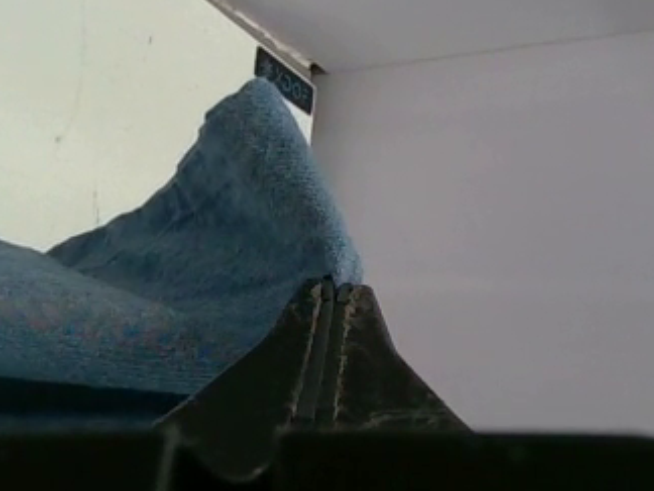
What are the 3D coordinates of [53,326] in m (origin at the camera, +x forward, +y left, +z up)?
(0.187, 0.063, -0.019)

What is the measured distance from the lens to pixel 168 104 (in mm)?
665

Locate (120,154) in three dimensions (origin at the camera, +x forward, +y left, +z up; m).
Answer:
(0.614, 0.158, 0.070)

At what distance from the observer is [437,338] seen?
0.787 meters

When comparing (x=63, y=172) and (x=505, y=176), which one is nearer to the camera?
(x=63, y=172)

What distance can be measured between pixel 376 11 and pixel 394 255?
0.248 metres

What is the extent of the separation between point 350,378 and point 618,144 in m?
0.702

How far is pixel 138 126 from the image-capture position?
63.3cm

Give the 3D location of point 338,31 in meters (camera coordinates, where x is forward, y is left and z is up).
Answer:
(0.803, -0.012, 0.219)

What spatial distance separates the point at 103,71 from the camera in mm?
601

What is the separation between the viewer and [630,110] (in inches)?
28.83

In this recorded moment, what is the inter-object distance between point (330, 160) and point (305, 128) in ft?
0.166

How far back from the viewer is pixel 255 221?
172 millimetres

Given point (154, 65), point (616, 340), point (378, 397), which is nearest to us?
point (378, 397)

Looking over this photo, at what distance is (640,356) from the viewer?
690mm

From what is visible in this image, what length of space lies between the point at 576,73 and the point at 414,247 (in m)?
0.237

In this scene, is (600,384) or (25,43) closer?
(25,43)

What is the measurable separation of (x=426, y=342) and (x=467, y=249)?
0.331 ft

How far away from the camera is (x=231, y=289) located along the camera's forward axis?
0.580 ft

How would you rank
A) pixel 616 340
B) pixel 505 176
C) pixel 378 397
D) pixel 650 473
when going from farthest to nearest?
pixel 505 176 > pixel 616 340 > pixel 378 397 > pixel 650 473

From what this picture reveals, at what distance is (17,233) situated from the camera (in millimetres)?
532

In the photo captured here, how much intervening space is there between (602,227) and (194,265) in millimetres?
612

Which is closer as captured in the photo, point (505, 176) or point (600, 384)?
point (600, 384)
